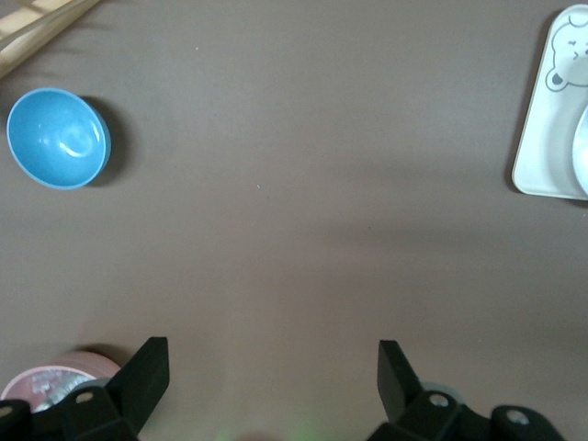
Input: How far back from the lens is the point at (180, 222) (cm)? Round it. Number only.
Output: 57
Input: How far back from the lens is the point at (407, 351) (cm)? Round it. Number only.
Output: 64
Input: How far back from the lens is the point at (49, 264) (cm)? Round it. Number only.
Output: 58
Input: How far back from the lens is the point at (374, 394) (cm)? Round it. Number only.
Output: 66
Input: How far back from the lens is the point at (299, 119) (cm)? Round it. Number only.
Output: 53
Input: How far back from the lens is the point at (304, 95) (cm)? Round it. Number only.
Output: 52
